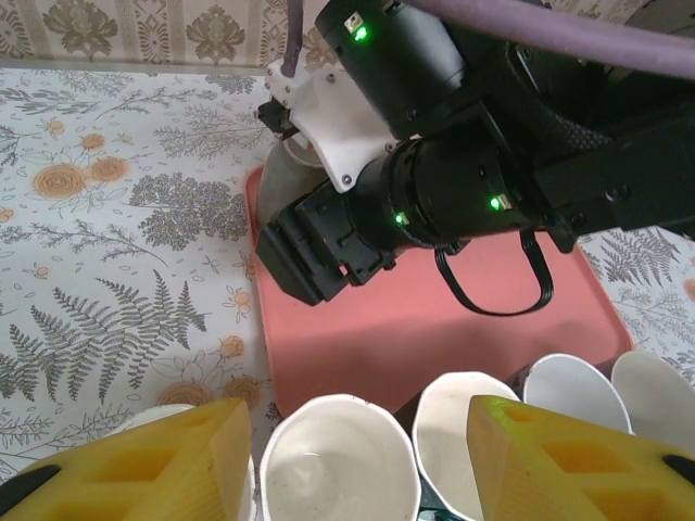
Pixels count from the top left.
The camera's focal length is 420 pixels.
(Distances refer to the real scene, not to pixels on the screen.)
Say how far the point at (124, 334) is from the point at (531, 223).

about 0.302 metres

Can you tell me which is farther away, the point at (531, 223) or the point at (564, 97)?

the point at (531, 223)

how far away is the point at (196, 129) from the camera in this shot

about 0.452 metres

